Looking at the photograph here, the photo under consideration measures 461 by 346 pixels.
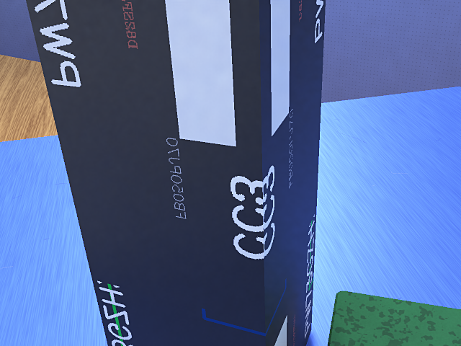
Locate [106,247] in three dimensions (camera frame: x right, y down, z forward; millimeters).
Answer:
(-43, 26, 183)

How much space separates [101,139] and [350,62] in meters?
2.26

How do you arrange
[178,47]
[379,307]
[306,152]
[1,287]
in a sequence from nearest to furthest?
[178,47]
[306,152]
[379,307]
[1,287]

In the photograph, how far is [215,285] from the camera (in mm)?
171

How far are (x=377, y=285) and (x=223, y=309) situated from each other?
0.468 feet

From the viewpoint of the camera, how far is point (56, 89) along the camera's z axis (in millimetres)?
155

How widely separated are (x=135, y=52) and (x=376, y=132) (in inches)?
13.64

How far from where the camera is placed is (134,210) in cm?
16.8

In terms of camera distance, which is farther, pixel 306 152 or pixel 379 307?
pixel 379 307

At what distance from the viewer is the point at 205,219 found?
0.16 meters

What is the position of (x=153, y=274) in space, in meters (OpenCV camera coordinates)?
(-0.027, 0.035, 0.180)

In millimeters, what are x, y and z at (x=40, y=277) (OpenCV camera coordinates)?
(-111, 62, 308)

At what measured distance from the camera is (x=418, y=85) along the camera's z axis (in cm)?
218.8

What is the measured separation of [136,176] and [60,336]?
0.485 ft

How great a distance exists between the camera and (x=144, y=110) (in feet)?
0.48

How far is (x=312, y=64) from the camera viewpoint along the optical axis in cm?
17.8

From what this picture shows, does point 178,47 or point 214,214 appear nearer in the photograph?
point 178,47

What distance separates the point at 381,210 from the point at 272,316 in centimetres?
19.3

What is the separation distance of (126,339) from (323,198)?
198mm

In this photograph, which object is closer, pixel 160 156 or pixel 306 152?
pixel 160 156

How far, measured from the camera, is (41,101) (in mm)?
2816

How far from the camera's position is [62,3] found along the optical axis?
14.0cm

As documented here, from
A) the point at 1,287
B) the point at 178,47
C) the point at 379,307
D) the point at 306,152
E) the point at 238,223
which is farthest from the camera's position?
the point at 1,287
